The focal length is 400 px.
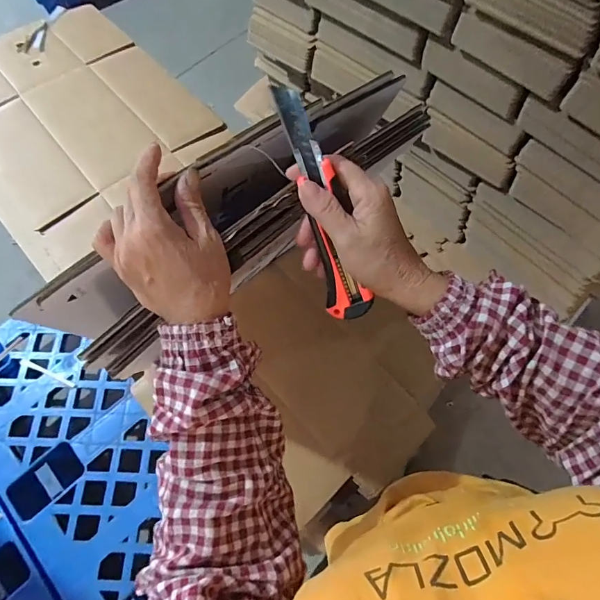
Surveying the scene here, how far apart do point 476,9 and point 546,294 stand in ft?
2.357

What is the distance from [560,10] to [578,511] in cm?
76.9

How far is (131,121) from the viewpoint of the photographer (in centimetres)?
82.3

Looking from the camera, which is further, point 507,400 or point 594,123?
point 594,123

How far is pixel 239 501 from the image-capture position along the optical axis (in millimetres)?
289

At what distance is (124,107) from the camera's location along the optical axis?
2.750ft

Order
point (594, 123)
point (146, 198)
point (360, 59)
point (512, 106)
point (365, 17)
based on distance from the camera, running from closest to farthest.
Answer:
1. point (146, 198)
2. point (594, 123)
3. point (512, 106)
4. point (365, 17)
5. point (360, 59)

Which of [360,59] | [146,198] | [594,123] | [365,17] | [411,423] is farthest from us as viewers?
[360,59]

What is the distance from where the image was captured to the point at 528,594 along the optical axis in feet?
0.598

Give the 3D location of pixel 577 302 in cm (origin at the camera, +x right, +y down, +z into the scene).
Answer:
(74.7, 0.7, 108.4)

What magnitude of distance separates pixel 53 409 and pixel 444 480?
117.3cm

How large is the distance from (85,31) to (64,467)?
3.693 ft

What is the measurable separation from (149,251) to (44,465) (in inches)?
46.21

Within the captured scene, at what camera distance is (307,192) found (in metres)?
0.295

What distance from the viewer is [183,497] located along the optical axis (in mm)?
289

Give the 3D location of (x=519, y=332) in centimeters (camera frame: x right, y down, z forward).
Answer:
(15.2, 2.2, 27.8)

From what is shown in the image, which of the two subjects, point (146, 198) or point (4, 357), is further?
point (4, 357)

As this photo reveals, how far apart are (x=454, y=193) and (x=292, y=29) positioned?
617 mm

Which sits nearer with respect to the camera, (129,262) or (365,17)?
(129,262)

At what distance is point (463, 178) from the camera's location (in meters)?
1.033

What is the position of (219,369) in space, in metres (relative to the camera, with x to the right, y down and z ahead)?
(-0.059, 0.051, 0.296)

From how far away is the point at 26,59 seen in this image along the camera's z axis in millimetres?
926

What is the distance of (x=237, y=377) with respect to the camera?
0.954 ft
